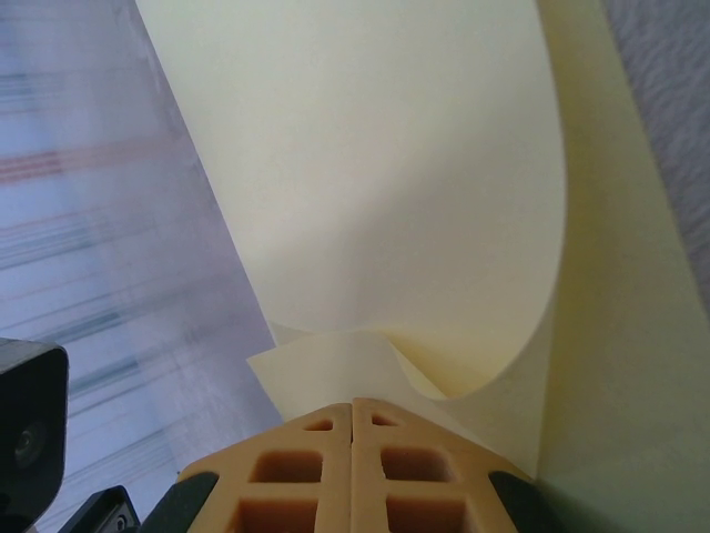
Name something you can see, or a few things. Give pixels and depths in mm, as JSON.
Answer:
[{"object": "sheet", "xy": [377, 167], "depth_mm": 68}]

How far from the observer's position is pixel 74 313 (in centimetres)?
57.0

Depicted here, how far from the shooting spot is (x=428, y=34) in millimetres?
55

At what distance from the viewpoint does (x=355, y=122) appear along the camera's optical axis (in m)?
0.070

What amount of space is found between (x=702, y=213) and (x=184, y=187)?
0.147m

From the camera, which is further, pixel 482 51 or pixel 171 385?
pixel 171 385

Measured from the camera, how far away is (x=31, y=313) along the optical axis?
1.800 feet

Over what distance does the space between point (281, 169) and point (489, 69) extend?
1.99 inches

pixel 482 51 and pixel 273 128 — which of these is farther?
pixel 273 128

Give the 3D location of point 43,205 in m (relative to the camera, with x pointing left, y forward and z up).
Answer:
(0.394, 0.553, 0.074)

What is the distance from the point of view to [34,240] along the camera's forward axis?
551mm

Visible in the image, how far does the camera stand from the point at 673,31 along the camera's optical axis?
3.5 centimetres

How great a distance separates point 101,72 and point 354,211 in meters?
0.185

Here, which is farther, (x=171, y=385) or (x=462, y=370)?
(x=171, y=385)

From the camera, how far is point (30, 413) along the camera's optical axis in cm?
9.9

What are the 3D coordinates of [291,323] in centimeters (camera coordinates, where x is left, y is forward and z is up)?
(1.5, 10.9, -1.5)

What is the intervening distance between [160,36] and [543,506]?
5.53 inches

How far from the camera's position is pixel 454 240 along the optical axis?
60 mm
